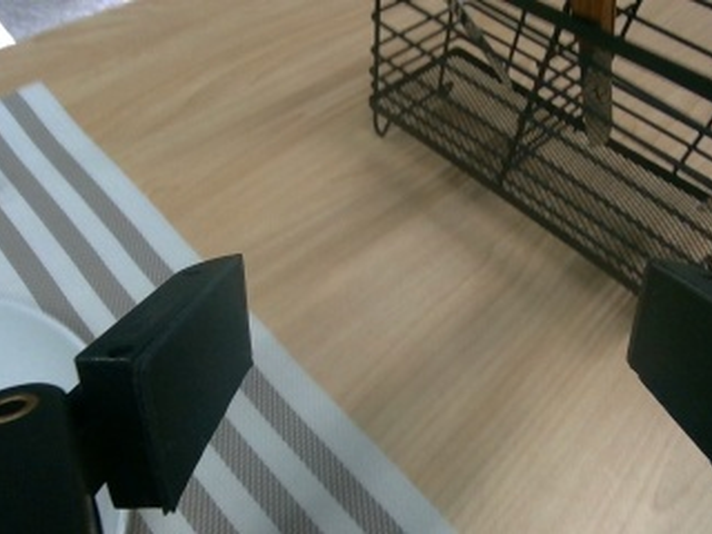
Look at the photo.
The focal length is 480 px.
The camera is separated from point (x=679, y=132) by 311 millimeters.
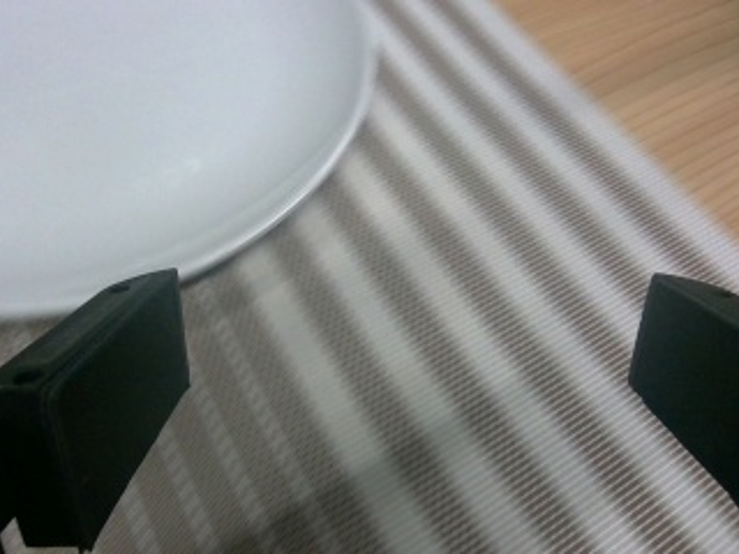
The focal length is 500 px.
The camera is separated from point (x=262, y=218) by 142 millimeters.
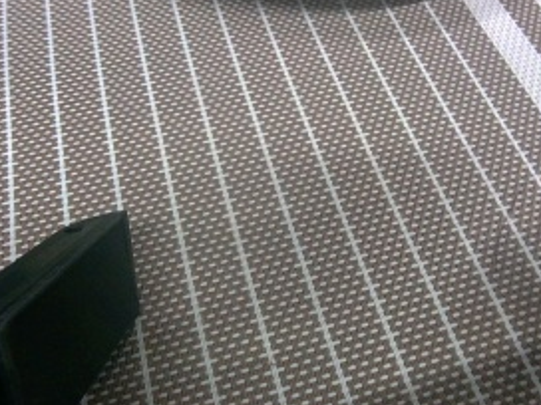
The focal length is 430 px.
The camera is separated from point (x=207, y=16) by 136 millimeters.
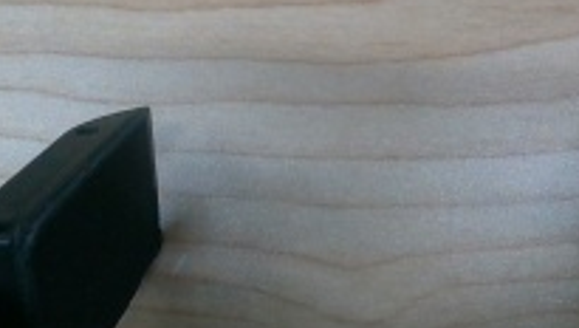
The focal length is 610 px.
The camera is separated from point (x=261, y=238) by 104 millimeters.
